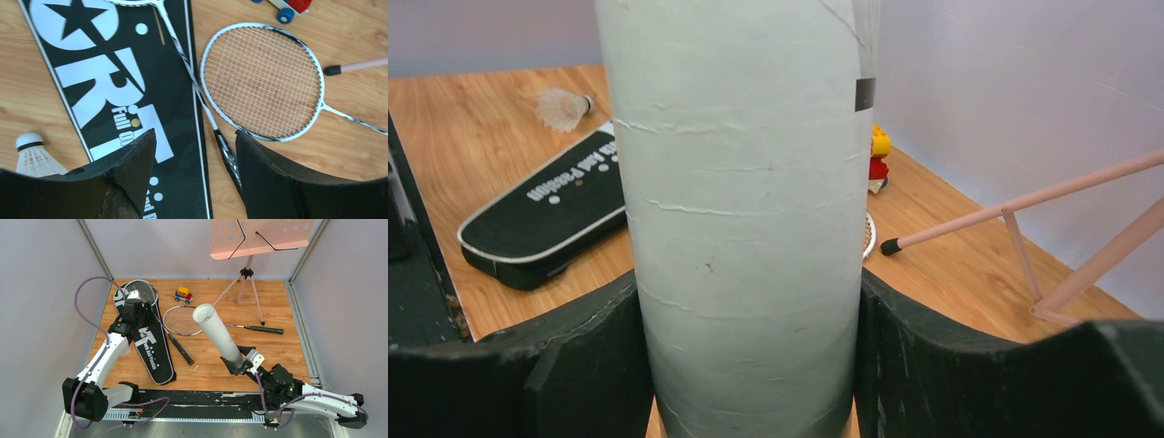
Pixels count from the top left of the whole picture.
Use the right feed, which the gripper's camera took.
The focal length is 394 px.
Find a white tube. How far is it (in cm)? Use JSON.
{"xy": [745, 182], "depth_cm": 7.1}
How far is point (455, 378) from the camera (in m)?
0.05
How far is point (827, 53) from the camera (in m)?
0.07
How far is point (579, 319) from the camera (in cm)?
8.6
